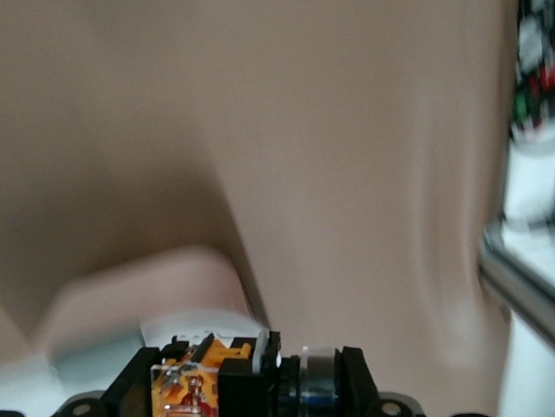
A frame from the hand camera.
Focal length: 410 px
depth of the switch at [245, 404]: 13.6 cm.
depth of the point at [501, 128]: 44.1 cm.
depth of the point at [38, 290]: 41.9 cm.
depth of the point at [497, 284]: 46.5 cm.
